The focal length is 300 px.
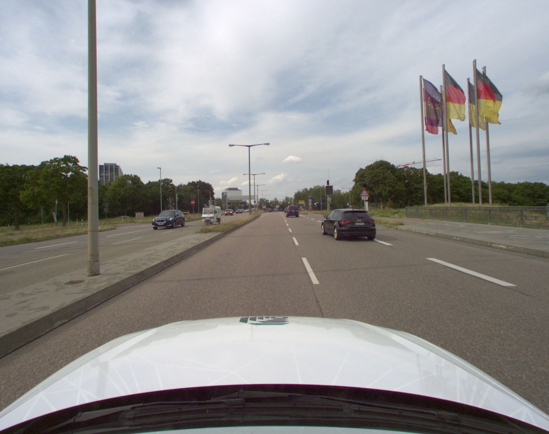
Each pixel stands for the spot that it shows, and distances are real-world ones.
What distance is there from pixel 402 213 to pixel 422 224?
17.1 m

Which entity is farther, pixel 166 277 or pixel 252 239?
pixel 252 239

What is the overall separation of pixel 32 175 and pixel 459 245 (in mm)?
49110

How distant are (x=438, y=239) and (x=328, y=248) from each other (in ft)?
20.3

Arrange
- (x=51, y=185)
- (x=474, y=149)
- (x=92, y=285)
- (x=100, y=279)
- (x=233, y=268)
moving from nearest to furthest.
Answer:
(x=92, y=285)
(x=100, y=279)
(x=233, y=268)
(x=51, y=185)
(x=474, y=149)

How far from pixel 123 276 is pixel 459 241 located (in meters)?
12.8

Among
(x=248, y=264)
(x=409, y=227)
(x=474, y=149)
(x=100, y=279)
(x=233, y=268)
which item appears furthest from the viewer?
(x=474, y=149)

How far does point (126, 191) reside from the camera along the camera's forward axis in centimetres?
7758

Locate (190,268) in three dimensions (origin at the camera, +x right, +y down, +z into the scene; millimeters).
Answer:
(-2152, 1292, 7488)

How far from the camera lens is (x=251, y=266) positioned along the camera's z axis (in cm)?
758

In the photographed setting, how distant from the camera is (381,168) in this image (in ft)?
229

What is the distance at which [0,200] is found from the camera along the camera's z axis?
143 ft

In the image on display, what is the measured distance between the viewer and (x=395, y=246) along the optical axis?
11.3m

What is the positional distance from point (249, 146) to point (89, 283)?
36885mm

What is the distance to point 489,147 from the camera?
41047 mm

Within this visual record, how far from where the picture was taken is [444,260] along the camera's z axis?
8508mm

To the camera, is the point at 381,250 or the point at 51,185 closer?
the point at 381,250

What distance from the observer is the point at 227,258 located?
29.1 ft

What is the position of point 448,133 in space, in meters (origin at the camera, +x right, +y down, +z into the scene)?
(22.73, -10.86, 39.68)

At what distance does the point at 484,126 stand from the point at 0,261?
179ft

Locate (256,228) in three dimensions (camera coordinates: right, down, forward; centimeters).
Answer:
(-135, 79, 2167)

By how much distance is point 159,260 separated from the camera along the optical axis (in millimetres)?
7344

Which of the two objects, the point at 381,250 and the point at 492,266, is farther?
the point at 381,250
